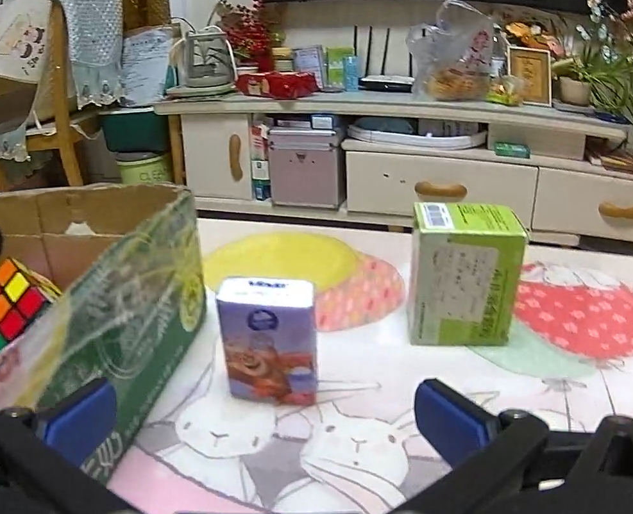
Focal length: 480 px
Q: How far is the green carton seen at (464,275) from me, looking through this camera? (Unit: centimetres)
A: About 26.8 centimetres from the camera.
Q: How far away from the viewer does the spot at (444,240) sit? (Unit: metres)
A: Approximately 0.261 metres.
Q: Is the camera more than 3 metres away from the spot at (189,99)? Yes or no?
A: No.
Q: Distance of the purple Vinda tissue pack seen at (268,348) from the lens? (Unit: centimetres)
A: Close to 23.1 centimetres.
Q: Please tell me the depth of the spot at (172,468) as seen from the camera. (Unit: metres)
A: Close to 0.209 metres.
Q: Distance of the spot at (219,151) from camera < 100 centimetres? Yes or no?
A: No.
